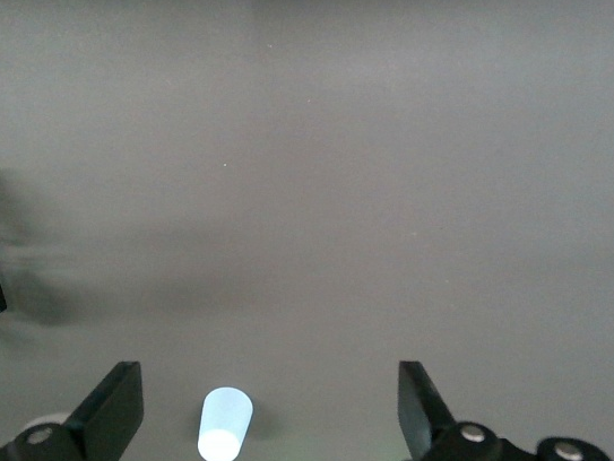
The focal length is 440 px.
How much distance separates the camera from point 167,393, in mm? ~667mm
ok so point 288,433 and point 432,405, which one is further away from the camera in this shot point 288,433
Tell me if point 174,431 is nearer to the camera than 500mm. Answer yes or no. no
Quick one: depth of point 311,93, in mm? ~546mm
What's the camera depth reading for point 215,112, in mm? ~549mm
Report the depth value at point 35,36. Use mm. ~516mm
